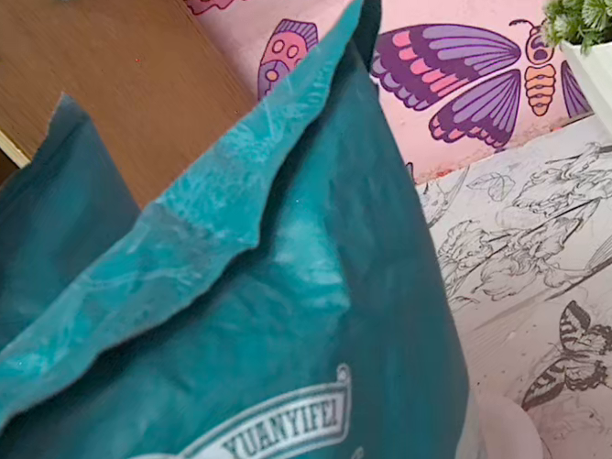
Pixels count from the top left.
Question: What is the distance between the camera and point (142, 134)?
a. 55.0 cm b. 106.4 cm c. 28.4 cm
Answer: a

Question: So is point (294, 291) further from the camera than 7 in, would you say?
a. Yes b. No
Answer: b

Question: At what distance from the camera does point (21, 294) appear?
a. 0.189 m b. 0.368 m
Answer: a

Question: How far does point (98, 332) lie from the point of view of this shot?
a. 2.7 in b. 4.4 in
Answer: b

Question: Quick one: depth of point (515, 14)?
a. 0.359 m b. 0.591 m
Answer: b

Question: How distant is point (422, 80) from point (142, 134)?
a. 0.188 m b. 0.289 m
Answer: b

